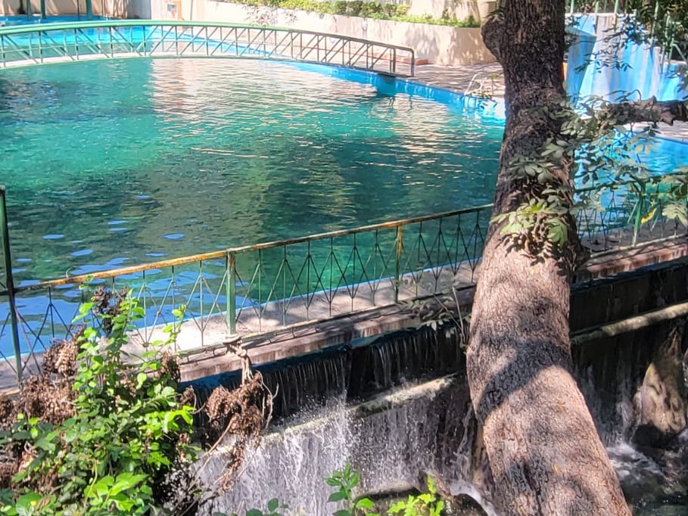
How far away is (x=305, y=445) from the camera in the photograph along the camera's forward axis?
27.1ft

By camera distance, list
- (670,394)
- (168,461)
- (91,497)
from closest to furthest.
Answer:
(91,497) < (168,461) < (670,394)

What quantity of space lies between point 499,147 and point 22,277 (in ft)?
37.3

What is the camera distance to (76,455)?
16.5 ft

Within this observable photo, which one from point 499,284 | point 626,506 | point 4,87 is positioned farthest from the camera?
point 4,87

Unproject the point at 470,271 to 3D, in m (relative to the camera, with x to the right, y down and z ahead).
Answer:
(1.46, 0.15, 10.07)

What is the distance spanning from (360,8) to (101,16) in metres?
17.4

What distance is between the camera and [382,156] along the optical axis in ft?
59.4

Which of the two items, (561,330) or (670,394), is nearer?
(561,330)

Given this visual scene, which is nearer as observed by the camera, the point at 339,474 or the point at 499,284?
the point at 339,474

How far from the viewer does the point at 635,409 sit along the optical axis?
10.9 meters

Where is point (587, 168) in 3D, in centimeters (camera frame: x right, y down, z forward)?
(226, -83, 806)

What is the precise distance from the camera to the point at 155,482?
217 inches

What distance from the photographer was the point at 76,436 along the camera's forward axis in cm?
498

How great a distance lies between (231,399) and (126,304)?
1482 millimetres

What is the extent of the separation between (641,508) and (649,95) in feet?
36.7

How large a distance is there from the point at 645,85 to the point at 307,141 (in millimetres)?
7328

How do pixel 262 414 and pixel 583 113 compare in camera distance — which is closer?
pixel 262 414

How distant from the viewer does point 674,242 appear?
11009 mm

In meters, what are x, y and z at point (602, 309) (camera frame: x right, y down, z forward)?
(3.06, 0.61, 10.31)

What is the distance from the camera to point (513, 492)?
6435mm

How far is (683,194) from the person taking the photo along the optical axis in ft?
22.3

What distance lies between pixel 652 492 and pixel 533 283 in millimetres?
3742
